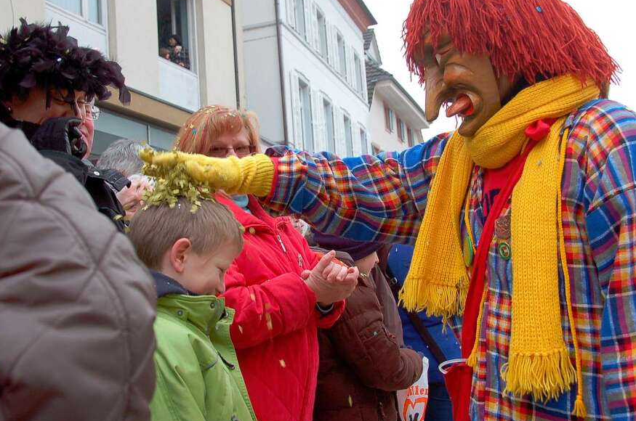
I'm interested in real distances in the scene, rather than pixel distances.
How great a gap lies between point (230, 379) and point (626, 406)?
44.7 inches

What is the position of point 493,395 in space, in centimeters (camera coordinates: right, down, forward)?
(49, 52, 205)

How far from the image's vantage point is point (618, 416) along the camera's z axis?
1752mm

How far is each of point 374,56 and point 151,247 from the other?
26.8 m

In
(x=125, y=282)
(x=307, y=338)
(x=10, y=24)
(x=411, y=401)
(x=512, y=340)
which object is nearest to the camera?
(x=125, y=282)

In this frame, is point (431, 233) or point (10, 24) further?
point (10, 24)

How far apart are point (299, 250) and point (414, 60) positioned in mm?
1071

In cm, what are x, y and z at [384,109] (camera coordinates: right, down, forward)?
(243, -369, 2630)

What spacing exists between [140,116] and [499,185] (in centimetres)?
861

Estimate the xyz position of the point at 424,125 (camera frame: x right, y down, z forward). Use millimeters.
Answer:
(4473, -3605, 30569)

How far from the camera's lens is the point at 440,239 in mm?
2335

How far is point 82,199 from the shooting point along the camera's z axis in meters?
0.97

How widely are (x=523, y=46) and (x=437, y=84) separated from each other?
29 centimetres

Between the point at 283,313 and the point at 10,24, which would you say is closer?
the point at 283,313

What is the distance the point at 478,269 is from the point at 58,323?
60.1 inches

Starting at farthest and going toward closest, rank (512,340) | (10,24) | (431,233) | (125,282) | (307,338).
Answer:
(10,24) > (307,338) > (431,233) > (512,340) > (125,282)

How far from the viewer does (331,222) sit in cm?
250

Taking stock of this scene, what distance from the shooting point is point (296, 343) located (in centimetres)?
278

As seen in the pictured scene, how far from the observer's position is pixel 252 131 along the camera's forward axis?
3238mm

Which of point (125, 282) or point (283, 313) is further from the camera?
point (283, 313)

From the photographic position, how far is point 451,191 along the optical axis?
236 cm

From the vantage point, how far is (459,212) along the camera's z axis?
2321 mm

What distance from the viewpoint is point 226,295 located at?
2.63m
